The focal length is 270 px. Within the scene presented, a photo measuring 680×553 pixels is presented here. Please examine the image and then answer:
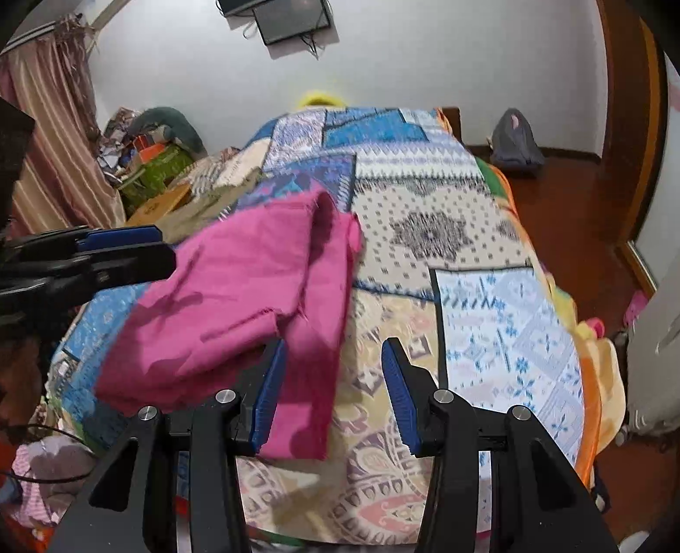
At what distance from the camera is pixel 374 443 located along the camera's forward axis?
5.77 inches

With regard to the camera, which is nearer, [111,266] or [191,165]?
[111,266]

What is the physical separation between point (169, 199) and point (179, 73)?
4.015ft

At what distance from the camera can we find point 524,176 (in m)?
1.256

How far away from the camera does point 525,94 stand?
1.131 metres

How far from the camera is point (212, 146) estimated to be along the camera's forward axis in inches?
64.99

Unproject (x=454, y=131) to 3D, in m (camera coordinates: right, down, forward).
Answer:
(0.458, -0.576, 0.892)

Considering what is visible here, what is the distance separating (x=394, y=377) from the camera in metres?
0.094

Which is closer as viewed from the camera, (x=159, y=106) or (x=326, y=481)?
(x=326, y=481)

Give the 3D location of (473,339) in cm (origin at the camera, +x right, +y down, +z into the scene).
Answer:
(11.4, 5.3, 20.5)

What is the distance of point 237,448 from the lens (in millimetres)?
61

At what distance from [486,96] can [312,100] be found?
1114 millimetres

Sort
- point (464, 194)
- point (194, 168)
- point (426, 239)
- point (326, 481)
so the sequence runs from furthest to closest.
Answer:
point (194, 168)
point (464, 194)
point (426, 239)
point (326, 481)

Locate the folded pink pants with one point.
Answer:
(252,296)

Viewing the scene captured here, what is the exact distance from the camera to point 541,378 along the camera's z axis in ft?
0.511

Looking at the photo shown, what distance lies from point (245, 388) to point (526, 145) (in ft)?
5.598

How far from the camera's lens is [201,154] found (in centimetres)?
168.5

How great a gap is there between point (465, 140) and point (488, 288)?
1.694 metres
